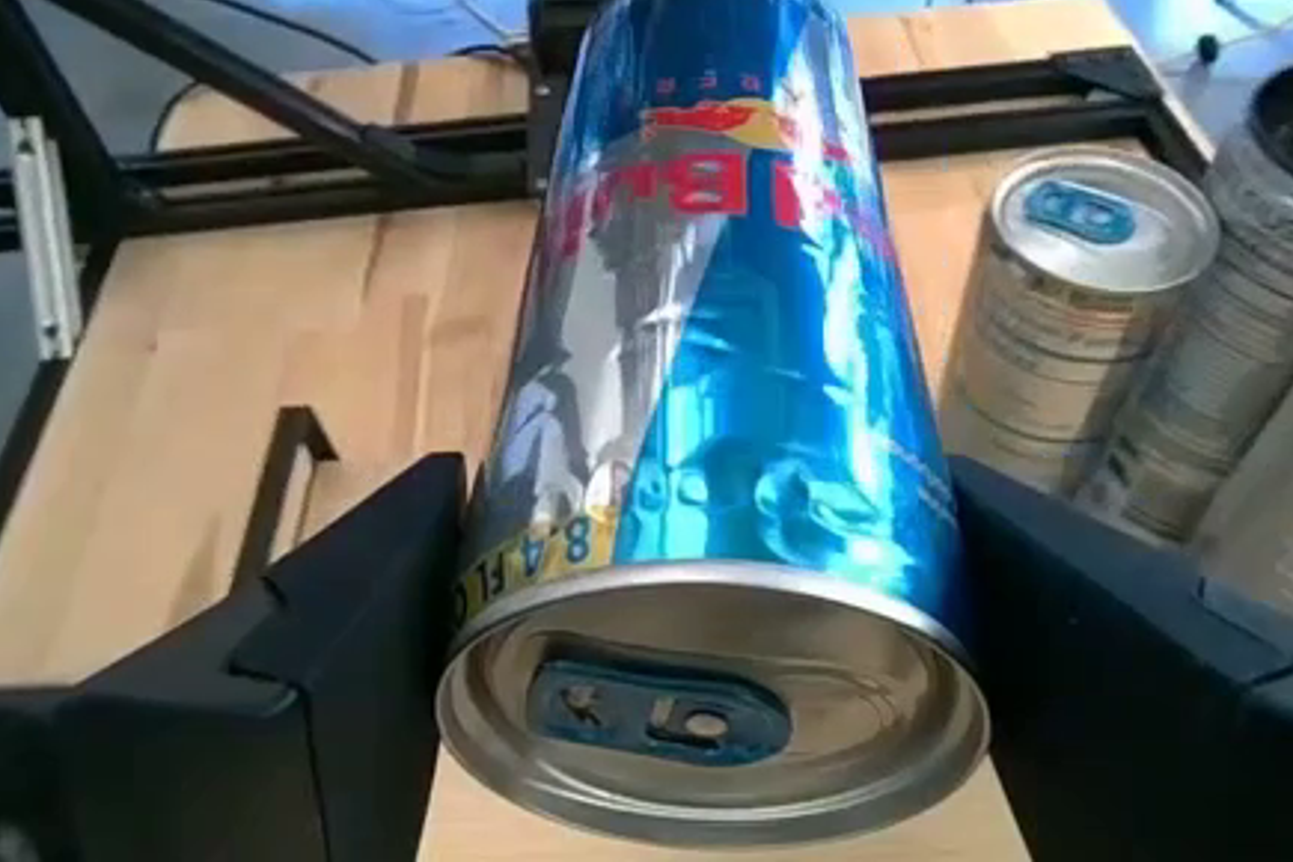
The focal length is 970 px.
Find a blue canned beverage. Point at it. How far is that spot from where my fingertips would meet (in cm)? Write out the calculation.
Where the fingertips would meet: at (721, 491), depth ≈ 10.9 cm
Blue canned beverage: at (711, 694), depth ≈ 8.6 cm
Ahead = object depth - fingertip depth = 8.6 - 10.9 = -2.3 cm
Right of the fingertips ≈ -0.3 cm
Down from the fingertips ≈ 1.4 cm
Total distance = √(ahead² + right² + down²) = √((-2.3)² + (-0.3)² + 1.4²) = 2.7 cm
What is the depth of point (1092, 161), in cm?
24.3
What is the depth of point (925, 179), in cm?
65.8
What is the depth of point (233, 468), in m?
0.547
